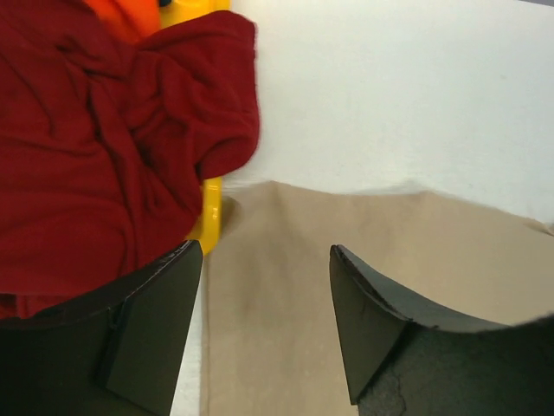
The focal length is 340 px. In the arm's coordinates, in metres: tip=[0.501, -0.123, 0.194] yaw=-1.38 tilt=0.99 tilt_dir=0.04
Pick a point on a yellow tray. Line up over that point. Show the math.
Yellow tray: at (210, 208)
Where the gripper would land: (229, 245)
Gap right in the picture ≈ -0.020 m
Gap up in the picture ≈ 0.027 m
Picture right, in the arm's axes = (cos(yaw), sin(yaw)) = (cos(-1.38), sin(-1.38)) = (0.190, -0.982)
Picture up, in the arm's axes = (-sin(yaw), cos(yaw)) = (0.982, 0.190)
Move = gap right × picture right + gap up × picture up = -0.020 × (0.190, -0.982) + 0.027 × (0.982, 0.190) = (0.023, 0.025) m
New position = tip + move = (0.501, -0.123) + (0.023, 0.025) = (0.524, -0.098) m
Length of the move = √(0.023² + 0.025²) = 0.034 m
Already lined up (within 0.02 m)? 0.034 ≥ 0.02, so no
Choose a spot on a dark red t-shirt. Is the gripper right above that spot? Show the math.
Dark red t-shirt: at (104, 156)
Where the gripper would land: (229, 245)
Gap right in the picture ≈ -0.092 m
Gap up in the picture ≈ 0.060 m
Picture right, in the arm's axes = (cos(yaw), sin(yaw)) = (cos(-1.38), sin(-1.38)) = (0.190, -0.982)
Picture up, in the arm's axes = (-sin(yaw), cos(yaw)) = (0.982, 0.190)
Move = gap right × picture right + gap up × picture up = -0.092 × (0.190, -0.982) + 0.060 × (0.982, 0.190) = (0.041, 0.102) m
New position = tip + move = (0.501, -0.123) + (0.041, 0.102) = (0.542, -0.021) m
Length of the move = √(0.041² + 0.102²) = 0.110 m
Lined up (within 0.02 m)? 0.110 ≥ 0.02, so no
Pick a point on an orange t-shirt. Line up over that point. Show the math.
Orange t-shirt: at (121, 15)
Where the gripper would land: (229, 245)
Gap right in the picture ≈ -0.089 m
Gap up in the picture ≈ 0.168 m
Picture right, in the arm's axes = (cos(yaw), sin(yaw)) = (cos(-1.38), sin(-1.38)) = (0.190, -0.982)
Picture up, in the arm's axes = (-sin(yaw), cos(yaw)) = (0.982, 0.190)
Move = gap right × picture right + gap up × picture up = -0.089 × (0.190, -0.982) + 0.168 × (0.982, 0.190) = (0.148, 0.119) m
New position = tip + move = (0.501, -0.123) + (0.148, 0.119) = (0.649, -0.004) m
Length of the move = √(0.148² + 0.119²) = 0.190 m
Already lined up (within 0.02 m)? 0.190 ≥ 0.02, so no
